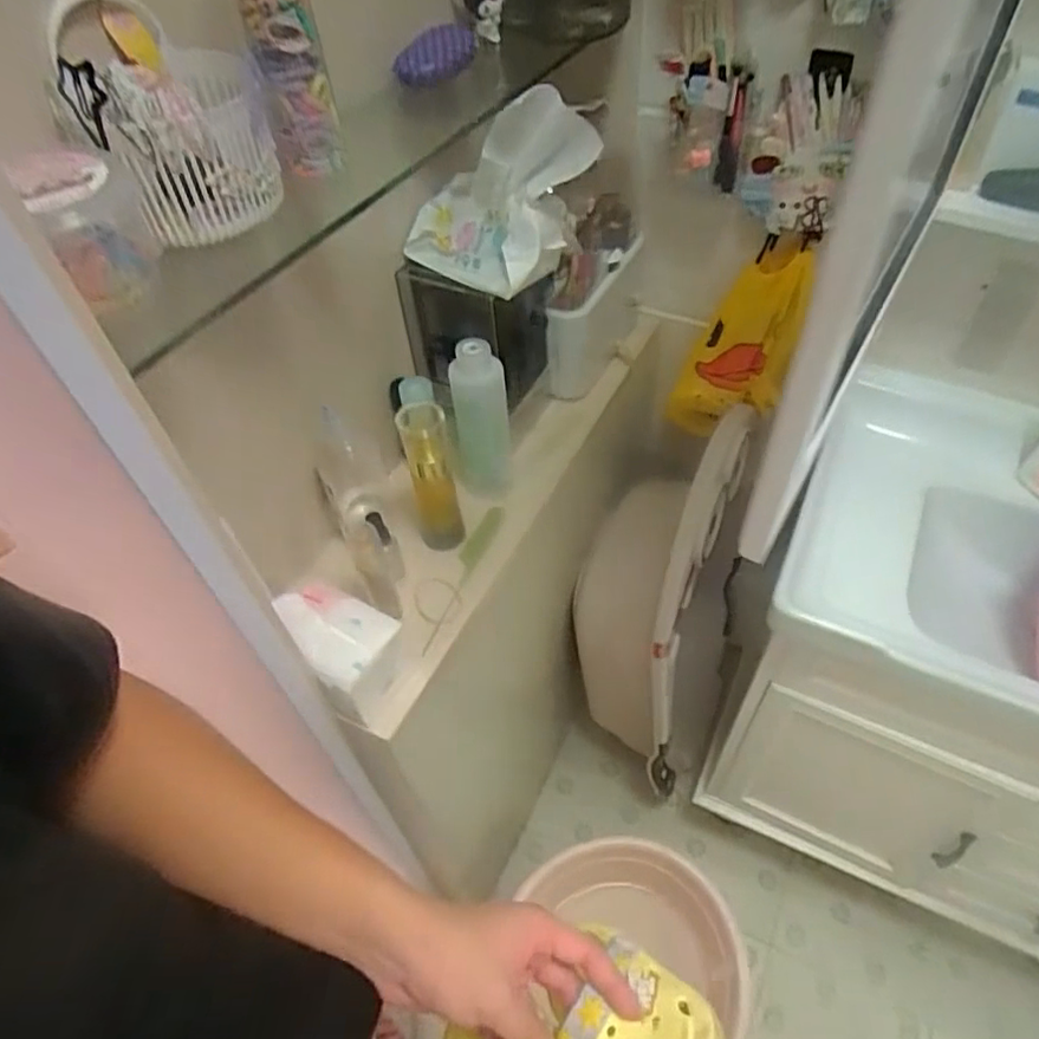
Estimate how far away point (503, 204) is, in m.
0.656
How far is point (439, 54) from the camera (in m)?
0.614
